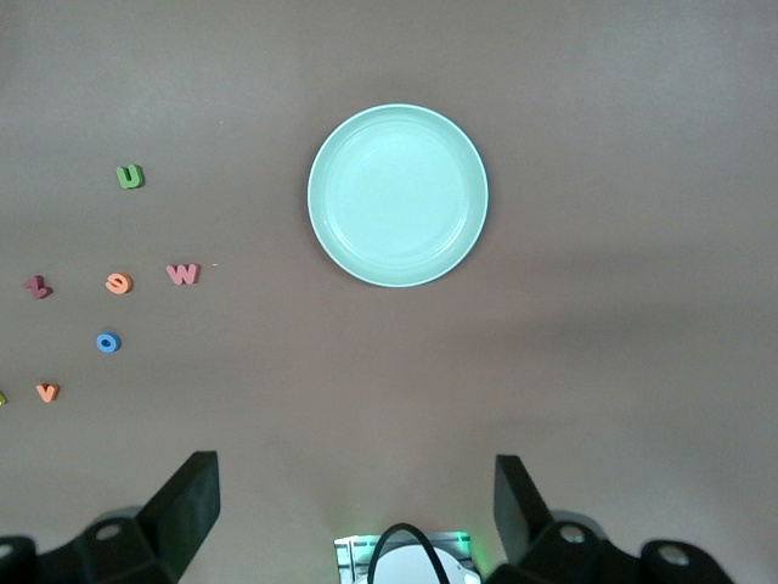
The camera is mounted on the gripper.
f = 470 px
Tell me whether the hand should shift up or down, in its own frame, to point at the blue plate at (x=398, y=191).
Up.
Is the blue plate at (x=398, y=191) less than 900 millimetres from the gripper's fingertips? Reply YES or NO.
YES.
